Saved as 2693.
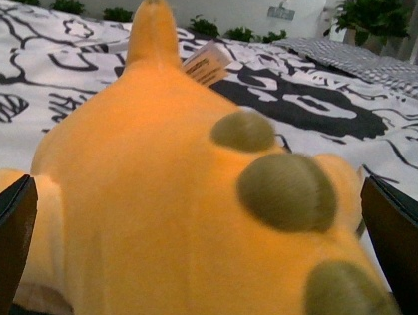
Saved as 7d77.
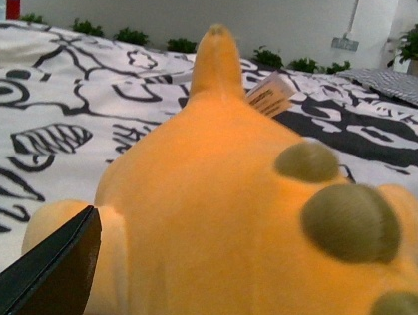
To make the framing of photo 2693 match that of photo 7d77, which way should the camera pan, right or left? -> left
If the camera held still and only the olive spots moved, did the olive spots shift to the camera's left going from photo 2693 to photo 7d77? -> no
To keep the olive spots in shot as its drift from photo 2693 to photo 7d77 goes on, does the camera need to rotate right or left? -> right
